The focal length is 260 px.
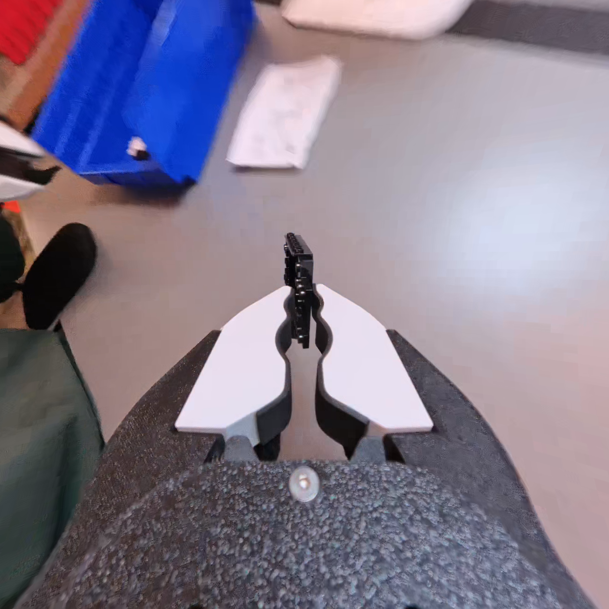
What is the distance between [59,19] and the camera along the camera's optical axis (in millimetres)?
533

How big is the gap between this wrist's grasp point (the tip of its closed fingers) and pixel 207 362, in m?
0.074

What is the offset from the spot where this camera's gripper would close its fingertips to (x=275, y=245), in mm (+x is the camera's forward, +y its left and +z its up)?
(121, 30, 54)

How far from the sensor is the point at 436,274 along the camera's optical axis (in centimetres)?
19.7

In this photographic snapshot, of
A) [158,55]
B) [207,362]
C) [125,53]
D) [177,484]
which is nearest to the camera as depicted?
[177,484]

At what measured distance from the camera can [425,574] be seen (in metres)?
0.039

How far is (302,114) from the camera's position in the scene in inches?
11.03

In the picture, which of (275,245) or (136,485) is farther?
(275,245)

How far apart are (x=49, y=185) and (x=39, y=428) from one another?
0.520 metres

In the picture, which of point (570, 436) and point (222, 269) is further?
point (222, 269)

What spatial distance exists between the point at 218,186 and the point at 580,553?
42.4 cm

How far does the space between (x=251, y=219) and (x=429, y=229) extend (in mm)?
184

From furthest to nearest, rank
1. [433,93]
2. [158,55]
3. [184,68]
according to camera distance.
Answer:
[184,68] → [158,55] → [433,93]

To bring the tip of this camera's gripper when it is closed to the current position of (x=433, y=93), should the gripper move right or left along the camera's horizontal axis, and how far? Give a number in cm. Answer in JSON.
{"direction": "right", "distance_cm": 11.6}

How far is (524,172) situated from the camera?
0.187 meters

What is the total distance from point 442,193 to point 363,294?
4.08 inches

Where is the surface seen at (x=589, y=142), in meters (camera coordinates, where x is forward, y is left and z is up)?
(0.175, -0.195, 0.111)

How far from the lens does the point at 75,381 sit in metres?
0.337

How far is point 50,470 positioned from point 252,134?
42.5cm

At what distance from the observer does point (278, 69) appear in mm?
314

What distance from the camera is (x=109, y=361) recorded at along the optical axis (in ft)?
1.106

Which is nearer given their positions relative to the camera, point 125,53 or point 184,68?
point 184,68

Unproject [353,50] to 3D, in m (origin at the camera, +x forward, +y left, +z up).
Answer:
(0.278, -0.053, 0.277)

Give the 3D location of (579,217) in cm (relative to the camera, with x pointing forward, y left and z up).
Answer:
(16.8, -18.1, 5.7)

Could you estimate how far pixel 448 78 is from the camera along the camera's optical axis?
0.746ft

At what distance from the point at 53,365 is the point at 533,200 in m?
0.553

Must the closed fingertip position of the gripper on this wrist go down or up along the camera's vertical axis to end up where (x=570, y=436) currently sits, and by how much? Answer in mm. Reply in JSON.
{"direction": "down", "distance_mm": 85}
